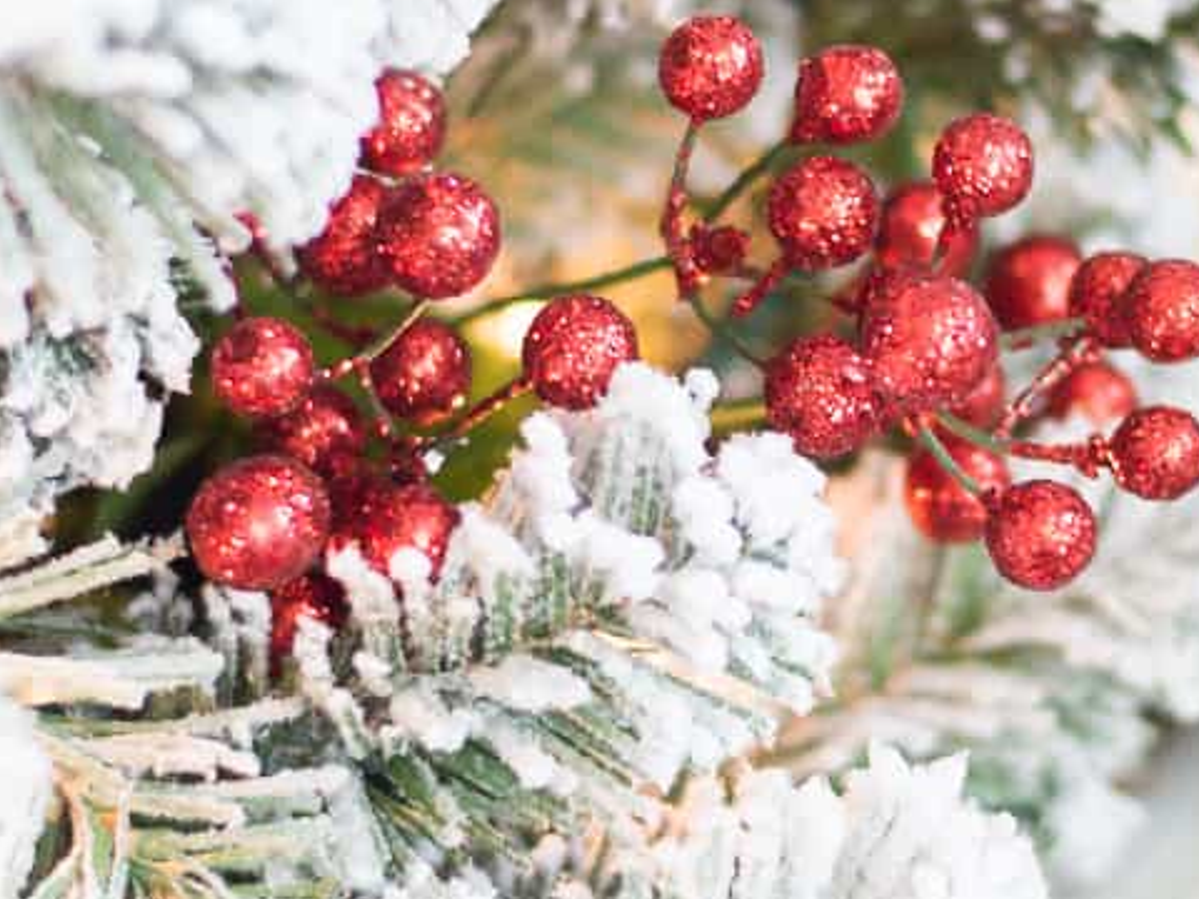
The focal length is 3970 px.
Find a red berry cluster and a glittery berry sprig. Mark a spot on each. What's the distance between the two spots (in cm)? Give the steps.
Red berry cluster: at (808, 385), depth ≈ 50.2 cm
Glittery berry sprig: at (937, 313), depth ≈ 50.2 cm
Difference in the image plane ≈ 1.9 cm
Depth difference = 50.2 − 50.2 = 0.0 cm
Straight-line distance = √(difference in the image plane² + depth difference²) = √(1.9² + 0.0²) = 1.9 cm
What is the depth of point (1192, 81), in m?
0.570
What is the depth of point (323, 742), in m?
0.490
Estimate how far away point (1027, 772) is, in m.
0.565
